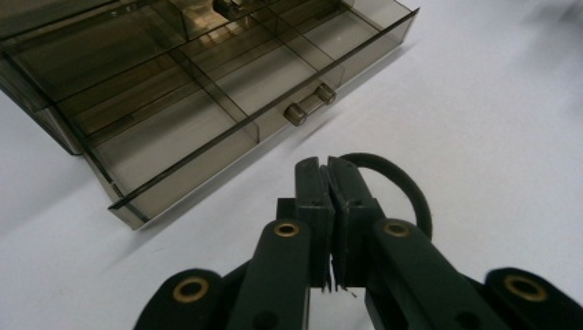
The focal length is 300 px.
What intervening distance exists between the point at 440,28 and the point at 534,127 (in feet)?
0.366

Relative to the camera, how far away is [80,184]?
15.9 cm

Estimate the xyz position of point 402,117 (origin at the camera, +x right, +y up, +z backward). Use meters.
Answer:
(0.075, 0.033, -0.203)

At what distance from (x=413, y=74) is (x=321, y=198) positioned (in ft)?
0.603

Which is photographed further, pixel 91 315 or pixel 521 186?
pixel 521 186

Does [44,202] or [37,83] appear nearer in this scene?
[37,83]

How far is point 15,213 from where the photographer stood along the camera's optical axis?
0.149 metres

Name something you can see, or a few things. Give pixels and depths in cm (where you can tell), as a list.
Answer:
- open drawer (227,103): 18.6 cm
- black ring (395,182)

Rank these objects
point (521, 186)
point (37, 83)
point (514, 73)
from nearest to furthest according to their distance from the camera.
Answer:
point (37, 83), point (521, 186), point (514, 73)

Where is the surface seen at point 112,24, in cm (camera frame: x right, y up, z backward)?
(-7.9, 6.2, -13.0)

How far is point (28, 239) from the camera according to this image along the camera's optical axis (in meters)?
0.144

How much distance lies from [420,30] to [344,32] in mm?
69

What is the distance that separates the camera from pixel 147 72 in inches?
6.40

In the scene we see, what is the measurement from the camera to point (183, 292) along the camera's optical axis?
2.28 inches

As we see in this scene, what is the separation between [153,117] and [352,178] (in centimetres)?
14.2

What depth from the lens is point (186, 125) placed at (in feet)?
0.595

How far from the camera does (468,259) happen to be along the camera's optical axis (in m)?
0.160

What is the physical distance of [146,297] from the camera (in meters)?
0.137
